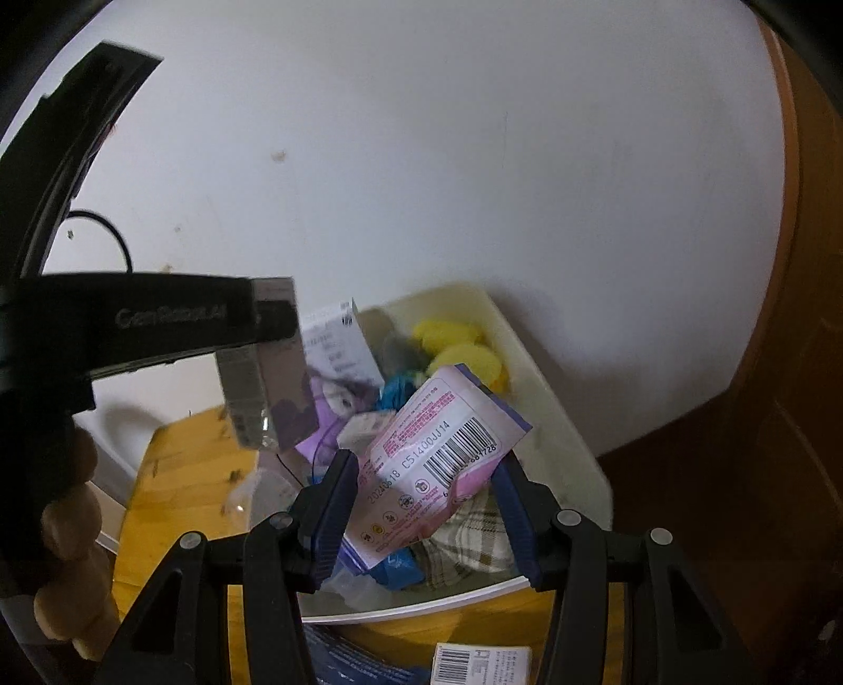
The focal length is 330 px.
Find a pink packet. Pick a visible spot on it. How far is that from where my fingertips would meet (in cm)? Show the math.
Where the fingertips would meet: pixel (428, 457), depth ≈ 12.9 cm
Pink packet: pixel (443, 446), depth ≈ 11.5 cm
Ahead = object depth - fingertip depth = 11.5 - 12.9 = -1.4 cm
Right of the fingertips ≈ 0.5 cm
Down from the fingertips ≈ -0.8 cm
Total distance = √(ahead² + right² + down²) = √((-1.4)² + 0.5² + (-0.8)²) = 1.7 cm
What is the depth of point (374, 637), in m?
0.197
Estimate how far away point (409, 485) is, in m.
0.116
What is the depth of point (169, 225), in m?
0.289
